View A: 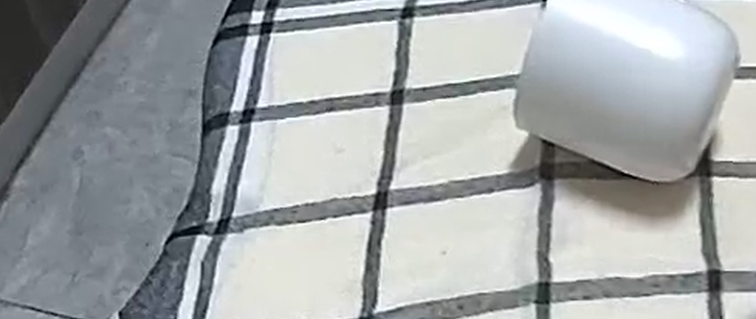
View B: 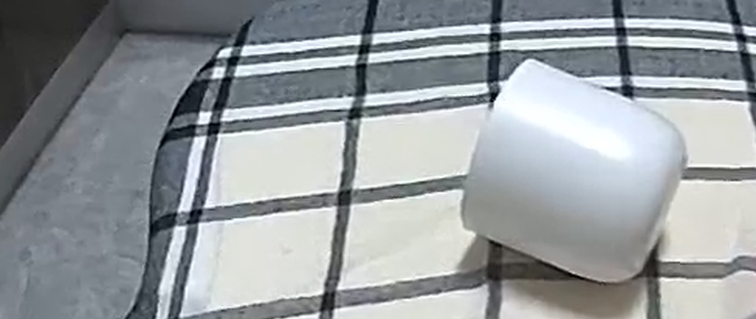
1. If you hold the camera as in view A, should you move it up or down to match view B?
up
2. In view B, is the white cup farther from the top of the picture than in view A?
yes
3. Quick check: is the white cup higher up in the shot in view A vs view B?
yes
